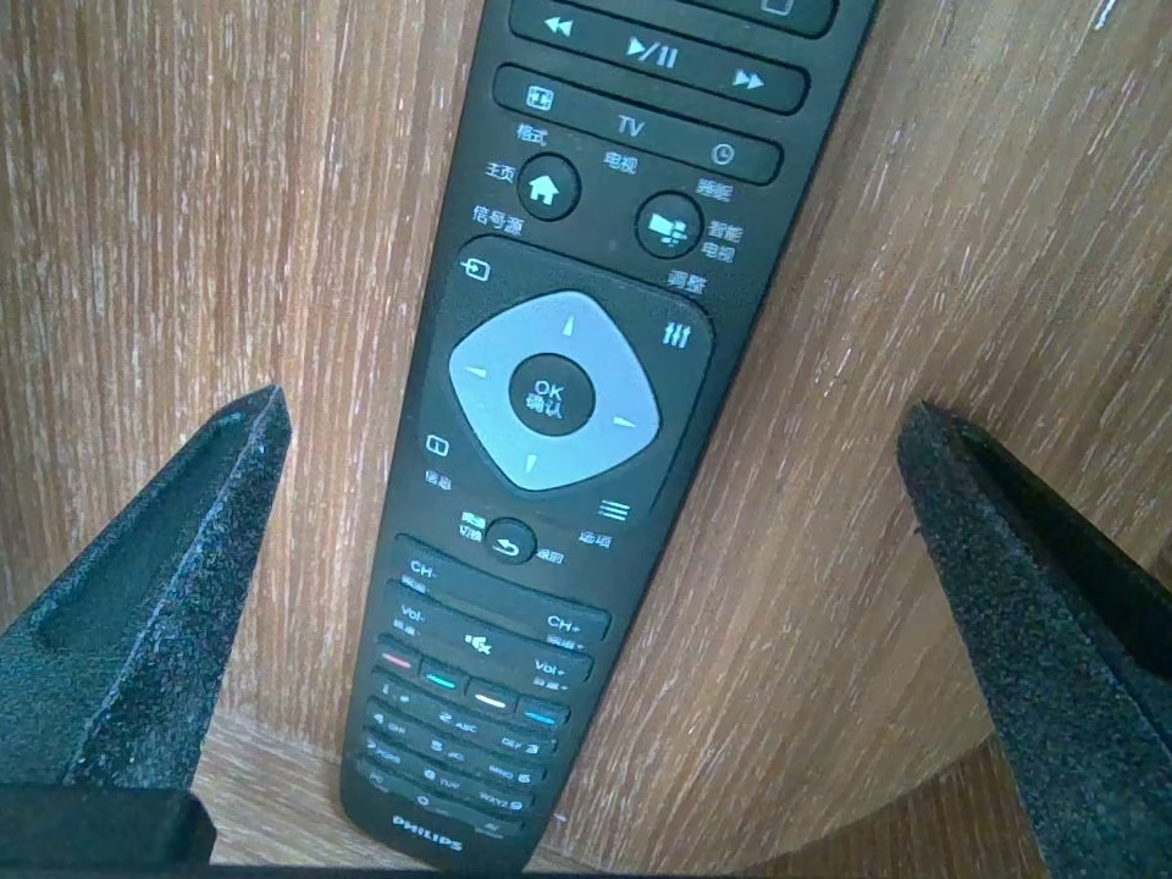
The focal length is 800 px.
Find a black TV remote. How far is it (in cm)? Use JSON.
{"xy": [647, 114], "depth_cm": 10.2}
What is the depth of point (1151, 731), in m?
0.07
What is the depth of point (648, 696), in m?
0.17
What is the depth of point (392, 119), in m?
0.13
